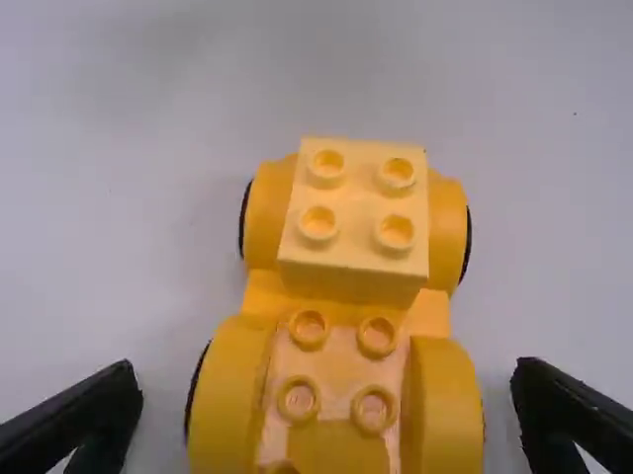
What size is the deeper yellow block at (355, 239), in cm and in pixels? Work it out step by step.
True size ≈ 4.0 cm
Opposite edges: (349, 301), (365, 141)
Apparent size = √((365 − 349)² + (301 − 141)²) = 161 px
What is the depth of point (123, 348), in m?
0.11
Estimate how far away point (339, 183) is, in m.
0.09
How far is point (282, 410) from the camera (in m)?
0.08
